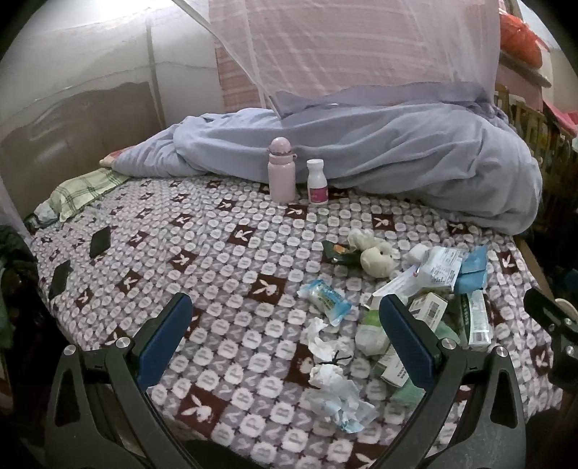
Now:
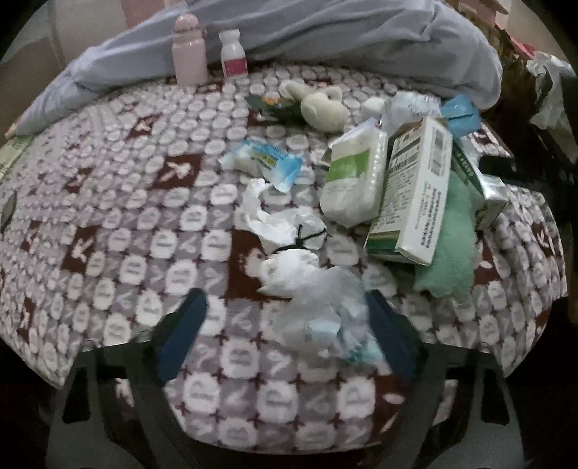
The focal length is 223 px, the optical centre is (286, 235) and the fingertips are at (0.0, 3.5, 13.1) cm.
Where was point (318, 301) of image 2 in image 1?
[333, 393]
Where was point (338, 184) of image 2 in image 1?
[367, 328]
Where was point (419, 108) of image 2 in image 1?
[442, 269]
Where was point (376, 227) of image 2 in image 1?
[380, 360]
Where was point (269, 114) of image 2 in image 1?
[338, 258]
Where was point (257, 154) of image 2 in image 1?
[322, 296]
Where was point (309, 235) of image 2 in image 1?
[341, 357]
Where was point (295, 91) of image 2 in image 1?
[358, 242]
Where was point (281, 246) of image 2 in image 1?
[324, 361]
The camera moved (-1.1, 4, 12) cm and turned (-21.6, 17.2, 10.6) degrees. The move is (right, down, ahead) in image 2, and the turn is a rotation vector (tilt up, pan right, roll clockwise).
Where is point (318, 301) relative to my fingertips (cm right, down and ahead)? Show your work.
Match in image 1: (333, 393)
Lens distortion: too large to triangulate
Depth ≈ 11.6 cm
Right of the camera ≈ 1.8 cm
Down from the camera ≈ 3.6 cm
From the fingertips = (right, down, depth) − fingertips = (1.8, 3.6, 11.6) − (0.0, 3.5, 13.1) = (1.8, 0.1, -1.5) cm
Would the fingertips close on that exact spot? yes
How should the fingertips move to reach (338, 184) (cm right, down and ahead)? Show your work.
Match in image 1: (367, 328)
Lens distortion: too large to triangulate
Depth ≈ 17.1 cm
Right of the camera ≈ 4.2 cm
Down from the camera ≈ -4.1 cm
From the fingertips = (right, down, depth) − fingertips = (4.2, -4.1, 17.1) − (0.0, 3.5, 13.1) = (4.2, -7.6, 4.0) cm
Would the fingertips close on that exact spot? no
